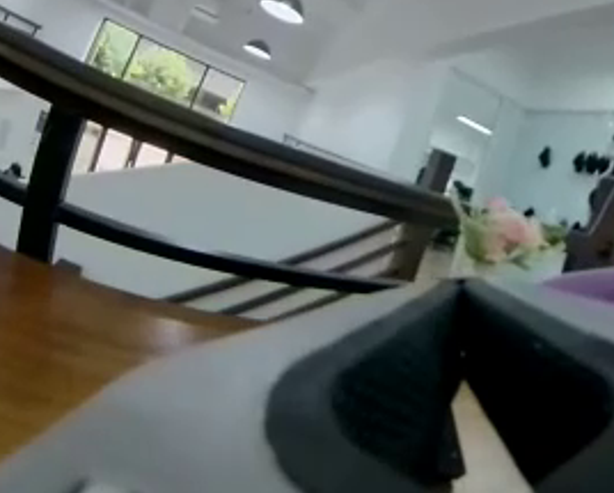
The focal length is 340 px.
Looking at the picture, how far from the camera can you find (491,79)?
3.539 meters

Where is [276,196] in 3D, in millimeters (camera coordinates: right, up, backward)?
(-203, 315, -2343)

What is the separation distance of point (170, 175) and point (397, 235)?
1.586 m

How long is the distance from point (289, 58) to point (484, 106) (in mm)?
4004

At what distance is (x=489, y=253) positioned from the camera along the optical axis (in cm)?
54.3

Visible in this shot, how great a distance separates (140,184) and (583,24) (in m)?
2.758

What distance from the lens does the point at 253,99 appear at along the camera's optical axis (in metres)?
6.305

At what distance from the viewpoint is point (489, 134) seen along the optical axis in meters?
3.930

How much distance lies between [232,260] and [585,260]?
1303mm

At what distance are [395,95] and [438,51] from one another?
982 mm

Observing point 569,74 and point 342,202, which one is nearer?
point 342,202

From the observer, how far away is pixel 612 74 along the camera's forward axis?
8.187 feet

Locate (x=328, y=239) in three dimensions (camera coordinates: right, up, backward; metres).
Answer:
(0.144, 0.044, -2.485)

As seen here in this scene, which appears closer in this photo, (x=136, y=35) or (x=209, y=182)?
(x=209, y=182)

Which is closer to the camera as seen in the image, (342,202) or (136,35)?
(342,202)

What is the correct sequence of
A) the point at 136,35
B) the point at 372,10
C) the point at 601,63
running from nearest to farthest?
the point at 601,63 < the point at 372,10 < the point at 136,35

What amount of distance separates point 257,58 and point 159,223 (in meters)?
5.142

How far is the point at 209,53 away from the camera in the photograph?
5.888 m

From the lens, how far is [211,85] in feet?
20.125

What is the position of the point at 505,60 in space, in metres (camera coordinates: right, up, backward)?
(2.435, 2.285, -3.456)

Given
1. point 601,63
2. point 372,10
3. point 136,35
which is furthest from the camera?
point 136,35

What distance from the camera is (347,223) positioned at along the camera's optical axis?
8.309ft

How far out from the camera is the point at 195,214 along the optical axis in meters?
2.140
